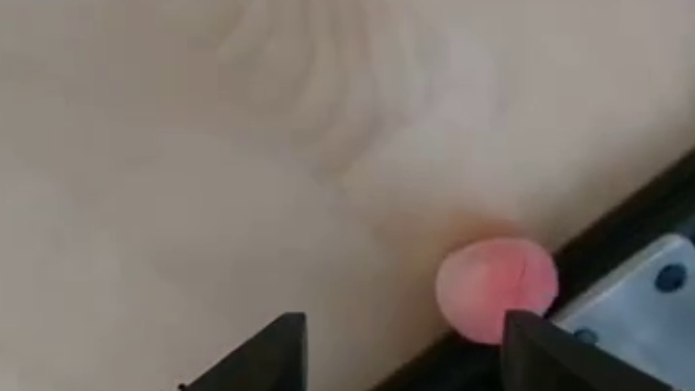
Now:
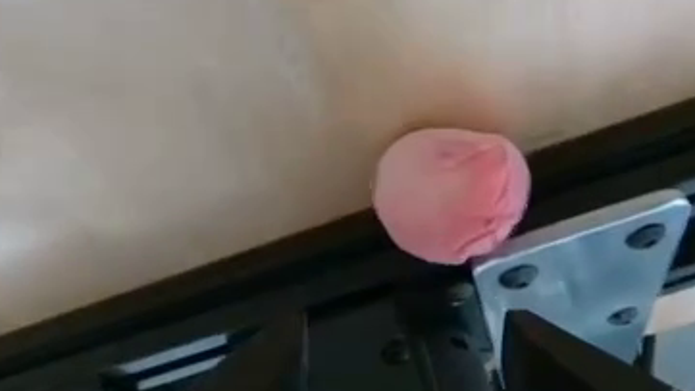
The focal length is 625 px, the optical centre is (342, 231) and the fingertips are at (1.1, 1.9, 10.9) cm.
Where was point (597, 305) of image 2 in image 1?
[689, 367]
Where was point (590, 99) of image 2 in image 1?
[576, 194]
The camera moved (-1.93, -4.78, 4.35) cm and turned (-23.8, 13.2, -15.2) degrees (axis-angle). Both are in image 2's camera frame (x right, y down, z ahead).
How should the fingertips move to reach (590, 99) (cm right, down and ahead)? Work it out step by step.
Same point in image 1: (576, 194)
Lens distortion: small
With the camera's turn undone = (576, 194) rotated by (23.8, -13.2, 15.2) degrees = (473, -27)
Disparity in y = -27 − 99 = -126 px
Pixels from centre = -27 − 231 = -258 px
Depth = (focal length × move down − pixels from centre × move ahead) / disparity = (625 × (-4.78) − (-258) × 4.35) / (-126) = (-2987.5 − (-1122.3)) / (-126) = -1865.2 / (-126) = 14.8 cm
Right of the camera = (x − centre x) × depth / focal length = (590 − 342) × 14.8 / 625 = 5.9 cm
Down from the camera = (y − centre y) × depth / focal length = (99 − 231) × 14.8 / 625 = -3.1 cm
Offset = (right, down, depth) − fingertips = (5.9, -3.1, 14.8) − (1.1, 1.9, 10.9) = (4.8, -5.0, 3.9) cm
If I closed now, would that point be between the fingertips? no
